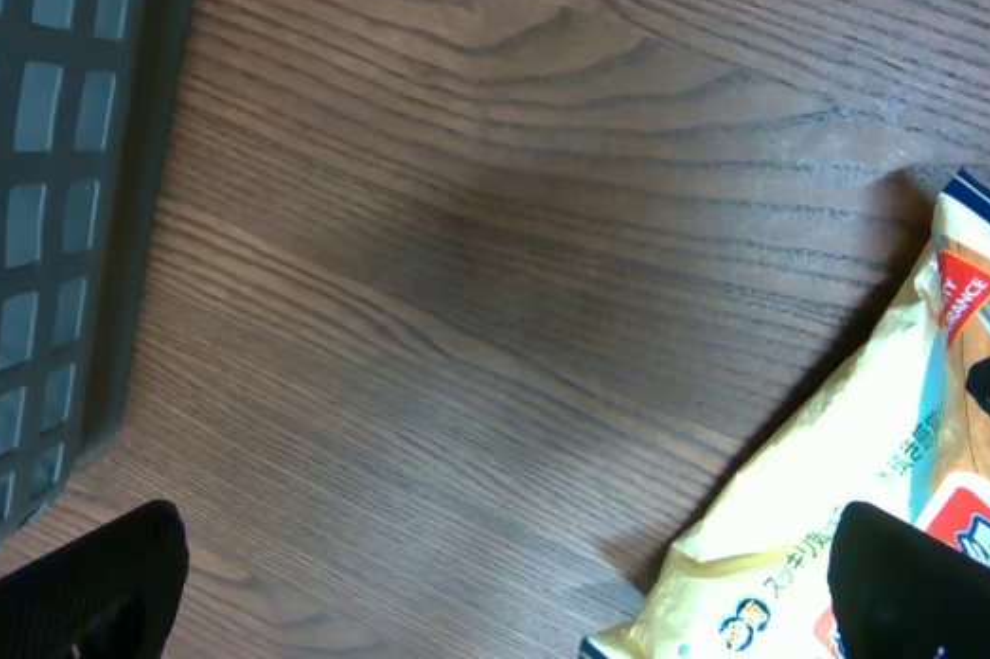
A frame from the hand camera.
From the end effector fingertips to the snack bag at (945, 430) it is 16.0 centimeters.
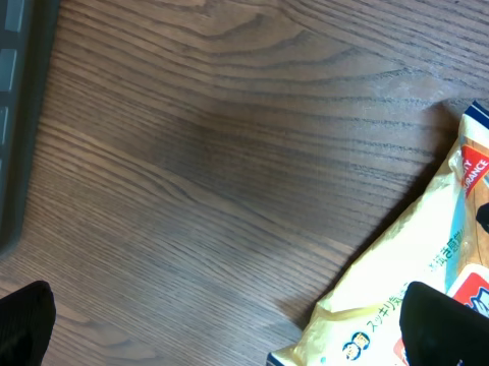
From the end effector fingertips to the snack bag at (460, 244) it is 16.3 centimeters.
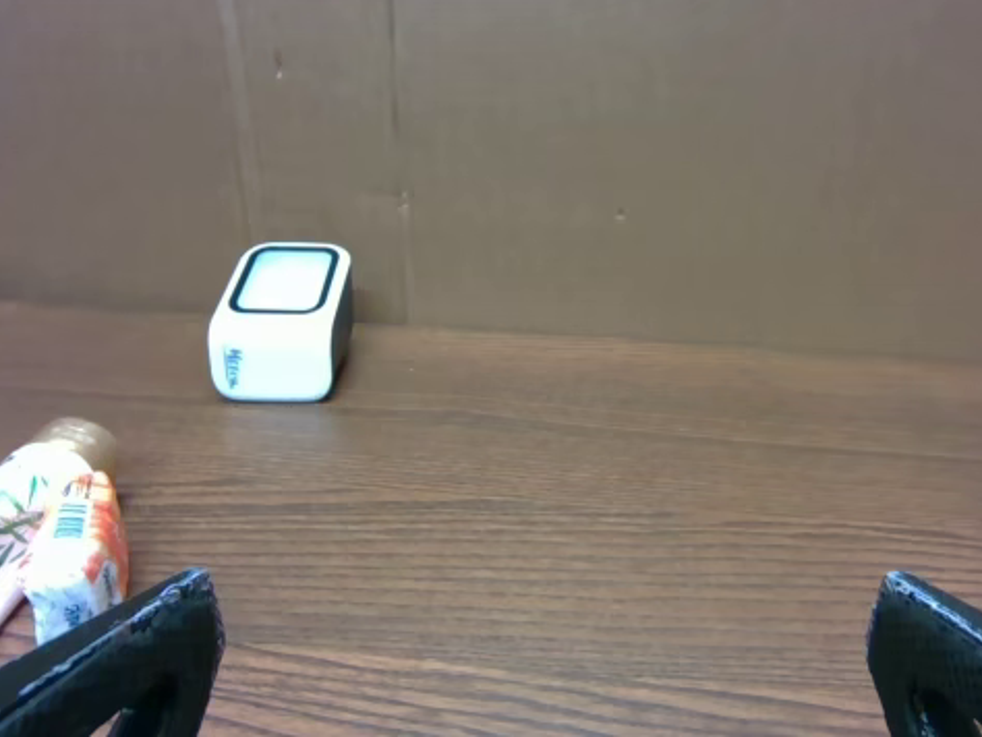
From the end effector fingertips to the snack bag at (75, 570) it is 27.4 centimeters.
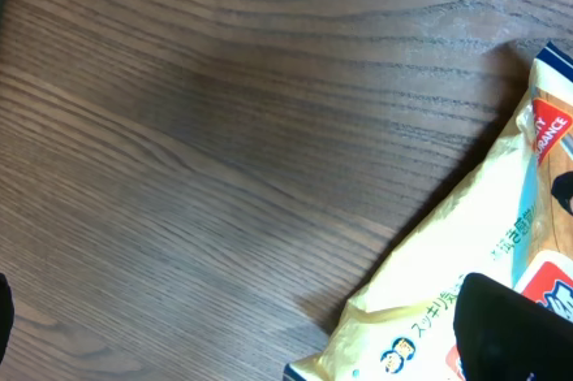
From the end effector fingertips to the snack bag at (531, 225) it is 16.3 centimeters.
